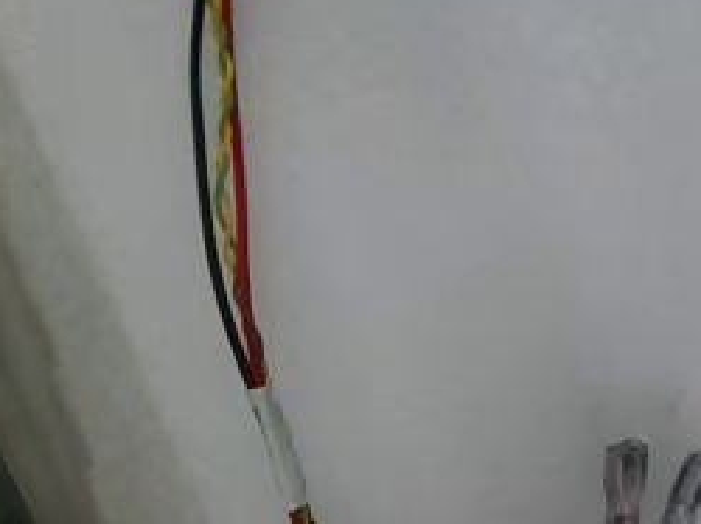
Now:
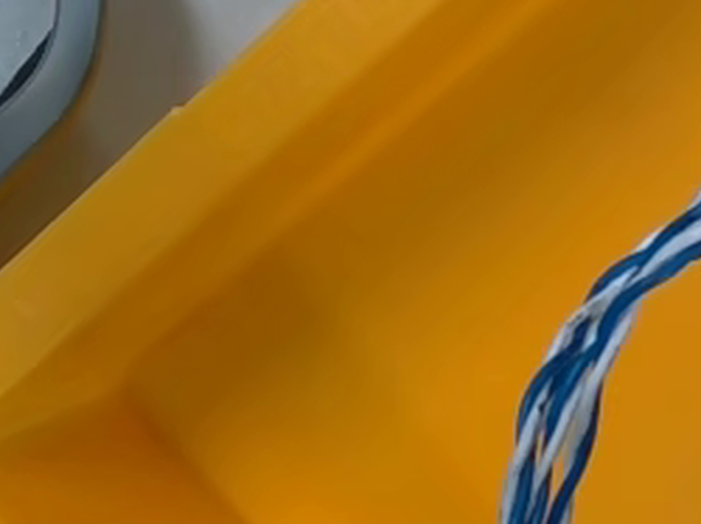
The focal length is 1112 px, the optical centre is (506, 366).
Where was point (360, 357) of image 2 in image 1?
out of view
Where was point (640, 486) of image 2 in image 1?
out of view
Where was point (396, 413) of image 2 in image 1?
out of view
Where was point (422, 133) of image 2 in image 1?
out of view
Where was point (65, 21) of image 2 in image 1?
out of view
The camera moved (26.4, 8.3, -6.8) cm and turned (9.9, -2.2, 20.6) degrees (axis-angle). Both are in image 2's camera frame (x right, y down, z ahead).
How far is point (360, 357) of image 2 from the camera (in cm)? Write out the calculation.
In image 1: out of view, so can't triangulate
Depth by eye ≈ 25.7 cm
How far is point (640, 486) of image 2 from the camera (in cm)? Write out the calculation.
In image 1: out of view, so can't triangulate
Depth by eye ≈ 25.8 cm
